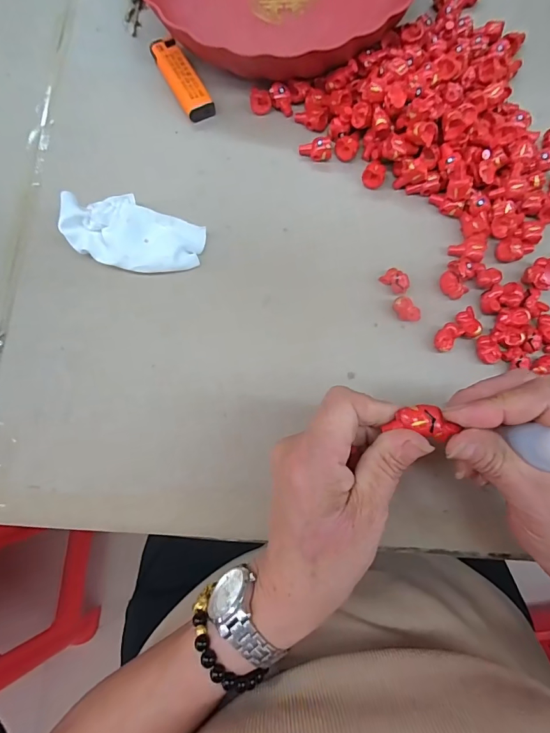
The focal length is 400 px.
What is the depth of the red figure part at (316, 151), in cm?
31.5
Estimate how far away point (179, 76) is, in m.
0.325
